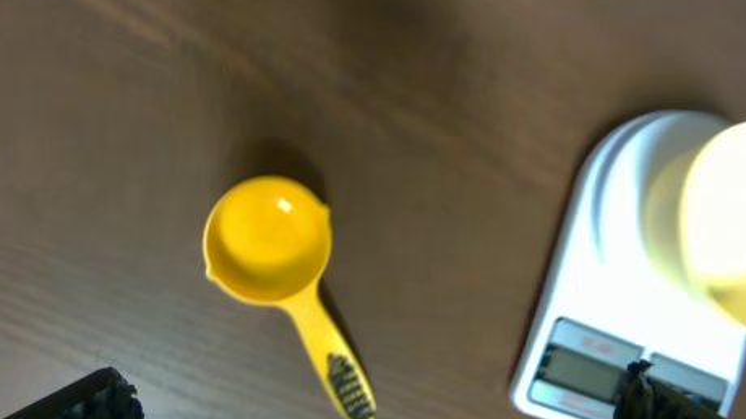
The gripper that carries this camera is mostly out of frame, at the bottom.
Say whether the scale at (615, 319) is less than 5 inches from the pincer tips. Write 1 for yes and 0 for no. 0
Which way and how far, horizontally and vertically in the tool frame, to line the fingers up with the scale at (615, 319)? 5.8 inches right and 5.0 inches down
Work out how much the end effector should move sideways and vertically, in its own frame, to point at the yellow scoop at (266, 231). 2.4 inches left and 2.3 inches down
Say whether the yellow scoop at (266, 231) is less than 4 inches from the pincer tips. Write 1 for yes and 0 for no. 0
